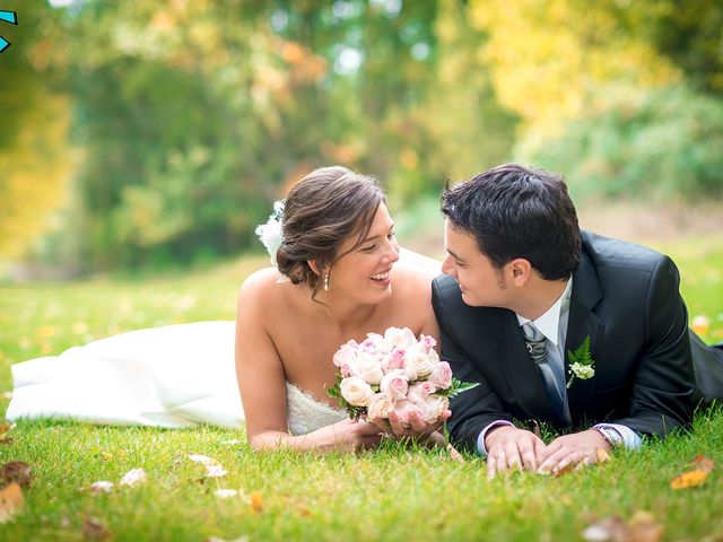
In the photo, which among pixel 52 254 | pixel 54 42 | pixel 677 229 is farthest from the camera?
pixel 52 254

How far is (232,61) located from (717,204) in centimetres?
1700

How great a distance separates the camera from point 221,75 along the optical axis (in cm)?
2820

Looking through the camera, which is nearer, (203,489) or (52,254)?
(203,489)

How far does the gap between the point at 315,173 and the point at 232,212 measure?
2603 centimetres

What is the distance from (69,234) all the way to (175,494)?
3361cm

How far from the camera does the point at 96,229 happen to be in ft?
107

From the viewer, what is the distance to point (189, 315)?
11203mm

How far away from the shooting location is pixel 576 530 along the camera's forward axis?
8.52 ft

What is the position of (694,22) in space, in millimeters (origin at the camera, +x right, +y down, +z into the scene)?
(6734, -5042, 16844)

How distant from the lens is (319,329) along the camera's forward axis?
180 inches

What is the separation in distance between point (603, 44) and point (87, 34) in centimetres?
1809

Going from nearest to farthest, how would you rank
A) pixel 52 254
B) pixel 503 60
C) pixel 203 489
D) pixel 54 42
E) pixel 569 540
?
pixel 569 540, pixel 203 489, pixel 503 60, pixel 54 42, pixel 52 254

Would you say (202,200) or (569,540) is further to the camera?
(202,200)

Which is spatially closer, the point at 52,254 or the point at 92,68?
the point at 92,68

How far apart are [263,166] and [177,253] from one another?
195 inches

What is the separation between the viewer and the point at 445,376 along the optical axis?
381 cm

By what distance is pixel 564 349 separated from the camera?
13.2ft

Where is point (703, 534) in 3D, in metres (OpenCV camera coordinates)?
(1.04, 0.80, 2.53)

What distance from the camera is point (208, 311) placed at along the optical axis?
38.3 ft

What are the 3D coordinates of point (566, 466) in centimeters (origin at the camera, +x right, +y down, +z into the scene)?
(84, 80, 342)

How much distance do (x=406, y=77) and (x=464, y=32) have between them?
4.51 meters

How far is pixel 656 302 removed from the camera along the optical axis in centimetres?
380
